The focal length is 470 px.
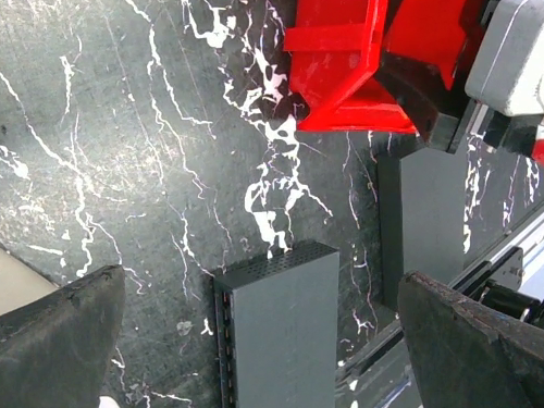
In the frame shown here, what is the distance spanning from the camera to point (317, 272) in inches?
13.89

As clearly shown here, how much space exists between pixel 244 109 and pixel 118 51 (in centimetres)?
8.8

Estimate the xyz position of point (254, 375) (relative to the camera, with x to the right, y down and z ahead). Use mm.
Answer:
(-13, 125, 336)

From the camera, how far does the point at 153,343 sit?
30.5 centimetres

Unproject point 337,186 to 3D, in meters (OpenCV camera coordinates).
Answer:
(0.053, -0.014, 0.382)

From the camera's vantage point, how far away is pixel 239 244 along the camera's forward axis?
0.33 metres

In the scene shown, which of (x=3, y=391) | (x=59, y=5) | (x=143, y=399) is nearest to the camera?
(x=3, y=391)

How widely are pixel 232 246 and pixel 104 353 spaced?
0.20 meters

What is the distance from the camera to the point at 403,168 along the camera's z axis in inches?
15.35

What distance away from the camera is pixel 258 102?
315mm

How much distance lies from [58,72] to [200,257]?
0.14 metres

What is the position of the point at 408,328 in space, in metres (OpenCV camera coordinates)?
(0.041, 0.037, 0.140)

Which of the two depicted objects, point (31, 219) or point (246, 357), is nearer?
point (31, 219)

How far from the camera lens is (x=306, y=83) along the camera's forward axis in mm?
306

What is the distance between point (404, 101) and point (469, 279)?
0.35 metres

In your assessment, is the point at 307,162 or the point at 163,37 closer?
the point at 163,37

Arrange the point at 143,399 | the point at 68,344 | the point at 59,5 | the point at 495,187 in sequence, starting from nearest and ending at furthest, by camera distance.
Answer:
the point at 68,344, the point at 59,5, the point at 143,399, the point at 495,187

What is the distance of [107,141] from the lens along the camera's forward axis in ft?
0.84

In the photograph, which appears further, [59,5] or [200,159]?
[200,159]

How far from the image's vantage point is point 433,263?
1.498ft

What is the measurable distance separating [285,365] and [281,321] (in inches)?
1.58

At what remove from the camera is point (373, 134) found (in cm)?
39.4

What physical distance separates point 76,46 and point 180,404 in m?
0.24
